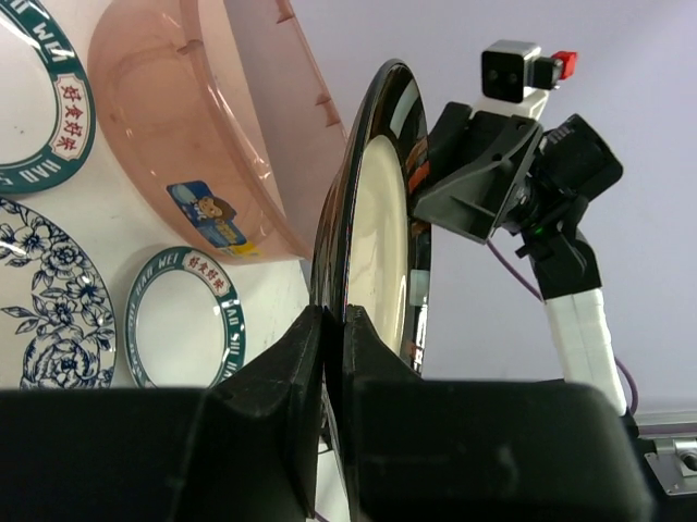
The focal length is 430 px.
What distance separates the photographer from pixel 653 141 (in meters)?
0.701

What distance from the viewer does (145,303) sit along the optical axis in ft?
1.463

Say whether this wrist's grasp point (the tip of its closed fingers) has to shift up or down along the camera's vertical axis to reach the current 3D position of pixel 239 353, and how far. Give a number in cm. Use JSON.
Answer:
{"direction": "down", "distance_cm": 10.1}

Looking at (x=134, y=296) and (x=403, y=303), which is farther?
(x=134, y=296)

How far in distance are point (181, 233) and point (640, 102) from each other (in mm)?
736

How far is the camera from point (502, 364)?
0.872m

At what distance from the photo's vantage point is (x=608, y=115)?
706 mm

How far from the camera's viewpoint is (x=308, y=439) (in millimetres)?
99

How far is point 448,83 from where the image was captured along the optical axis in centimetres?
73.4

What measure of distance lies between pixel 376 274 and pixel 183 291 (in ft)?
1.107

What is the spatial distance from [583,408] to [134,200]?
1.648 feet

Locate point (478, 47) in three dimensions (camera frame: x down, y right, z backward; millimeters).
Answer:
(-368, 213, -707)

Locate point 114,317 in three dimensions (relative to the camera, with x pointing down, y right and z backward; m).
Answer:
(0.046, -0.218, -0.388)

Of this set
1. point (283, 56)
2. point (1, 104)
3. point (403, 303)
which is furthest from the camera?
point (283, 56)

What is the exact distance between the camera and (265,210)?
440 millimetres

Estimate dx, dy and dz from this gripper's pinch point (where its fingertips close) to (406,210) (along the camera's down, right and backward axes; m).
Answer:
(-0.053, 0.042, -0.126)

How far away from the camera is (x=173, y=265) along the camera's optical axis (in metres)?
0.487

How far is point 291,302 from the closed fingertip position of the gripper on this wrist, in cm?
63.8

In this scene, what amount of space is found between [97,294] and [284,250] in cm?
20.5

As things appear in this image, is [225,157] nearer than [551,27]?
Yes

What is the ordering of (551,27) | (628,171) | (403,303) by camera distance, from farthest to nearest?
(628,171)
(551,27)
(403,303)

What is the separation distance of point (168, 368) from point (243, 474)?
1.489 ft

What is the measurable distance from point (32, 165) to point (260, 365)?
0.372m

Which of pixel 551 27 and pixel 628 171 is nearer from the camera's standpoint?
pixel 551 27

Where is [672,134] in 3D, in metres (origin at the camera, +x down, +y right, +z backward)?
(-0.218, 0.528, -0.692)

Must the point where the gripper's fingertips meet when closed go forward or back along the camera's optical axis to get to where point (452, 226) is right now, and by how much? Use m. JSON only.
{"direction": "forward", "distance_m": 0.168}

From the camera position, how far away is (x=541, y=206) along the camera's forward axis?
1.317 feet
